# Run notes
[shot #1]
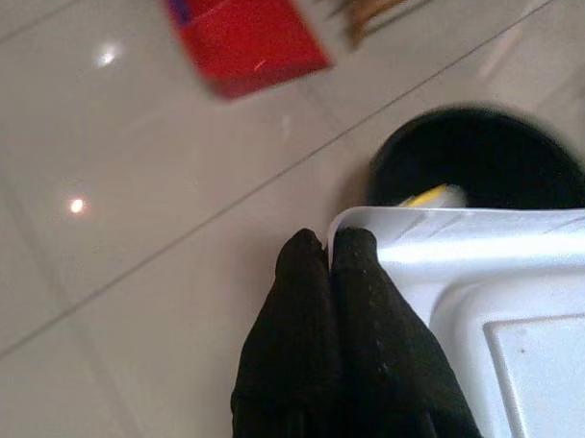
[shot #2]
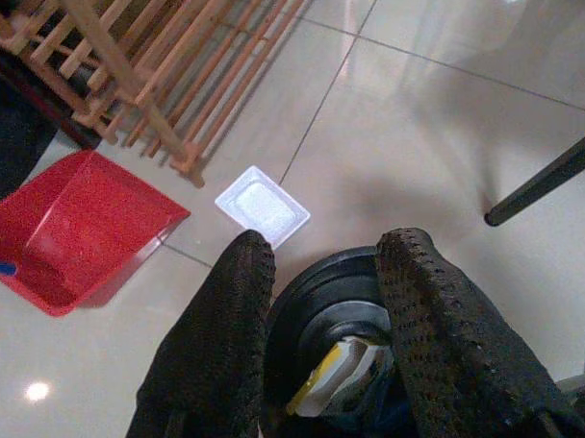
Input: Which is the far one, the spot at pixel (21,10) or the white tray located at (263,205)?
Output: the white tray located at (263,205)
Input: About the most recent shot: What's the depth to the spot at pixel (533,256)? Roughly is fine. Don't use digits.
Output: six hundred thirty-four millimetres
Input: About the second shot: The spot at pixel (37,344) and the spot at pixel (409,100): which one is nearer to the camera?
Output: the spot at pixel (37,344)
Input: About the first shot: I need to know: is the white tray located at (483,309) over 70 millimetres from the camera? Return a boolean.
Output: true
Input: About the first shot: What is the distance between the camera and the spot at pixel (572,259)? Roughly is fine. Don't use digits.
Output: one hundred twenty-three millimetres
